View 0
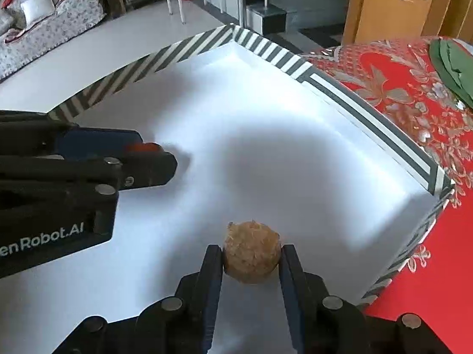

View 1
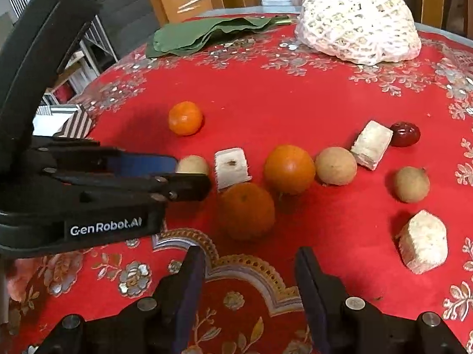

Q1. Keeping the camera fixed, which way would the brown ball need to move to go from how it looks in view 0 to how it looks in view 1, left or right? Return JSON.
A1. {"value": "right"}

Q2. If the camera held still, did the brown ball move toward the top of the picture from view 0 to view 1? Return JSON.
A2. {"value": "yes"}

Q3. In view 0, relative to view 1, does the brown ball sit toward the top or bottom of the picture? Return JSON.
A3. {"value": "bottom"}

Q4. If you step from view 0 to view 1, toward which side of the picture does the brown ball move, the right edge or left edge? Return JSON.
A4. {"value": "right edge"}

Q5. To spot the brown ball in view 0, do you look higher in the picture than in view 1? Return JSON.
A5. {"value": "no"}

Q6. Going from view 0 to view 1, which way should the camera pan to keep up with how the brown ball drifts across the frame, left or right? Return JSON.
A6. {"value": "right"}

